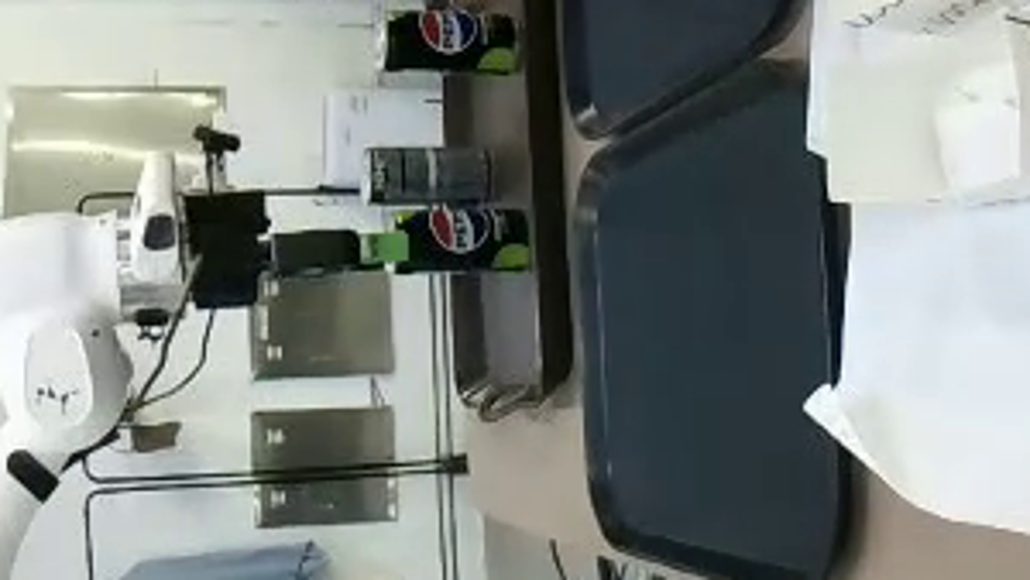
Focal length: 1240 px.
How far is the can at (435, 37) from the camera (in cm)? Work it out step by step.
Physical size ≈ 11.0 cm
Edge pixels: (382, 37), (516, 37)
Size in the image = 516 - 382 = 134 px
Distance from the camera = focal length × physical size / size in the image = 1240 × 11.0 / 134 = 101.8 cm
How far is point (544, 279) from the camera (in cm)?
93.2
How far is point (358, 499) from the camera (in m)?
4.292
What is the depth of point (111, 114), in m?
4.001
